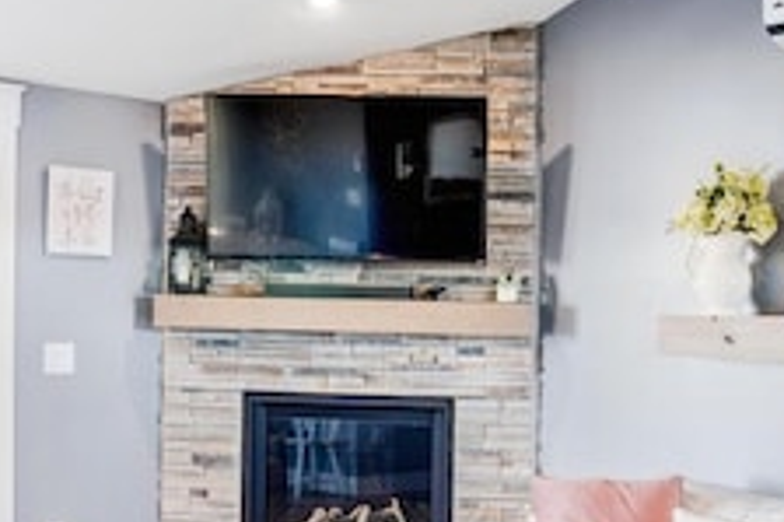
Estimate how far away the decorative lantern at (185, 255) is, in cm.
482.4
